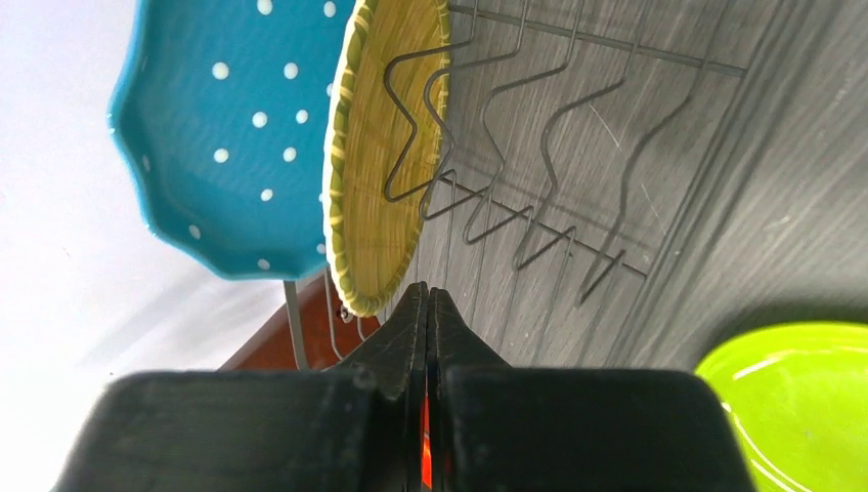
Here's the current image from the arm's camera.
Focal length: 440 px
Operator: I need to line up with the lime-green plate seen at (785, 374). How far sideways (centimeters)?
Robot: 18.5 centimeters right.
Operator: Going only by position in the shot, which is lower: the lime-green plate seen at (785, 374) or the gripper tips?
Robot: The lime-green plate seen at (785, 374).
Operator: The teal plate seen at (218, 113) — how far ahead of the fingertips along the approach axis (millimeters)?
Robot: Approx. 102 millimeters.
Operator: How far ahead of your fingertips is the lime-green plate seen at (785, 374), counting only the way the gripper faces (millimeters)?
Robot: Approx. 13 millimeters.
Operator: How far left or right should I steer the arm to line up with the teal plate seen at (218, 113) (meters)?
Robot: 0.102 meters left.
